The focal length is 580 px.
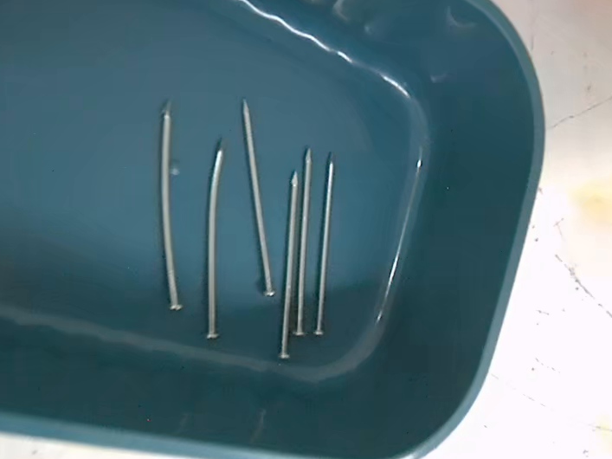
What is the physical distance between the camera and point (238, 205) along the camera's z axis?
0.243 m

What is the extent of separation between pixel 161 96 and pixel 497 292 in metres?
0.145

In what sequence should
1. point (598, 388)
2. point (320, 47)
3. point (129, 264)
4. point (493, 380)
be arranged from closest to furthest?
point (129, 264) < point (320, 47) < point (493, 380) < point (598, 388)

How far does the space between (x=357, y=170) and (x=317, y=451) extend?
12.0cm

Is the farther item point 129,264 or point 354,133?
point 354,133

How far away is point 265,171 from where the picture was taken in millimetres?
247

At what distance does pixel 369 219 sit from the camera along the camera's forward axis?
265 millimetres

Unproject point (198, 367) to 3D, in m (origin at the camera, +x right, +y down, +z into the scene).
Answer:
(-0.042, 0.053, 0.234)

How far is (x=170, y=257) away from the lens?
0.231 meters

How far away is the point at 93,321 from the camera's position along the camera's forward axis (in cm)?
22.1

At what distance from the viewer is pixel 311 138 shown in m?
0.253

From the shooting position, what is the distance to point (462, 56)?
235mm

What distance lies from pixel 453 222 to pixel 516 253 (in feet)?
0.122

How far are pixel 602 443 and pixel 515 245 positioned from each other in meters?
0.197

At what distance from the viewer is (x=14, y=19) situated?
0.688 ft

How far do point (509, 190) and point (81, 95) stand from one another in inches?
6.39

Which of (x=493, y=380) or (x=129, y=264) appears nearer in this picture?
(x=129, y=264)

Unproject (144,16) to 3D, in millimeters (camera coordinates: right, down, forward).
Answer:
(-59, -73, 226)

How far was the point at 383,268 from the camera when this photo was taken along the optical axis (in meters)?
0.267

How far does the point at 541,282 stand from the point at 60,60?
0.251 meters

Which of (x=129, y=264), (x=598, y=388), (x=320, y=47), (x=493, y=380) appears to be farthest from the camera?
(x=598, y=388)

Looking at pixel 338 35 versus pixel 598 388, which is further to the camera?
pixel 598 388

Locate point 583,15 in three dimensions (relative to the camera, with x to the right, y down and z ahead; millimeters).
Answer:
(150, -107, 313)
